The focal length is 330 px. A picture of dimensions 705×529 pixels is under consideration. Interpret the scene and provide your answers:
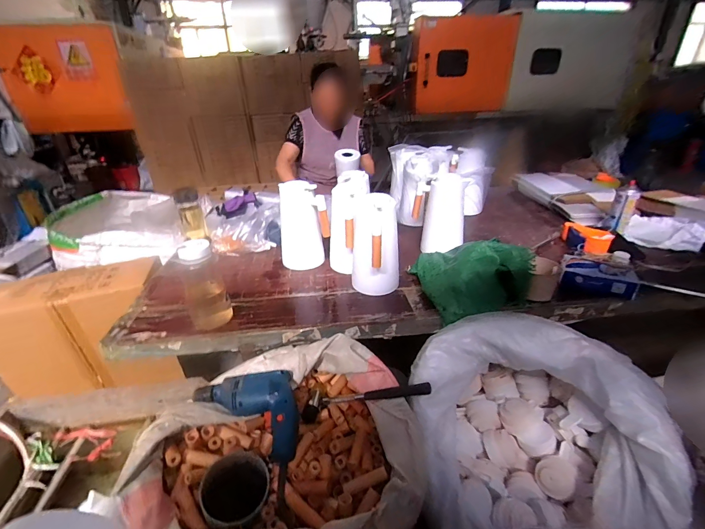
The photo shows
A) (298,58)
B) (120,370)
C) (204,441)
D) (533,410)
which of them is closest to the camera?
(204,441)

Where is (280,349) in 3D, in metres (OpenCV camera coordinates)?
(-0.171, 0.201, 0.782)

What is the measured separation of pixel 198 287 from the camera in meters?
0.727

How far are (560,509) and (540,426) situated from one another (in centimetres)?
15.2

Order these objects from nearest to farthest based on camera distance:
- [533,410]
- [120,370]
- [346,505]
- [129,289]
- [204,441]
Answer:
[346,505]
[204,441]
[533,410]
[129,289]
[120,370]

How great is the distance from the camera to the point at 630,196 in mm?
1452

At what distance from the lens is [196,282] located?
0.724m

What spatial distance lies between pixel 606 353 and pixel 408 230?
0.806 metres

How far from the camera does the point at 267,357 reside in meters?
0.746

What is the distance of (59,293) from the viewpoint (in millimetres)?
899

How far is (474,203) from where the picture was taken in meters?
1.496

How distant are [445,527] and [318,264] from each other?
688mm

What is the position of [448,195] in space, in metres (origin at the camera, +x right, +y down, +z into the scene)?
(0.305, -0.218, 1.048)

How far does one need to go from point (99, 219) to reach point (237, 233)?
83.3cm

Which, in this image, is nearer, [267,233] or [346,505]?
[346,505]

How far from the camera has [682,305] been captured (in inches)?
39.96

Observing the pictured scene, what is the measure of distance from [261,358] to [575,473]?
66.9 cm

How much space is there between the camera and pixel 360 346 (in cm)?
70.9

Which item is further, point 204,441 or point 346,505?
point 204,441

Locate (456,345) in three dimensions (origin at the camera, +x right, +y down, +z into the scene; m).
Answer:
(0.212, 0.164, 0.672)

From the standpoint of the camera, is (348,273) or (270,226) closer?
(348,273)

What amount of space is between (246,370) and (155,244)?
74.6cm

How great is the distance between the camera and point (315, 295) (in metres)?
0.876
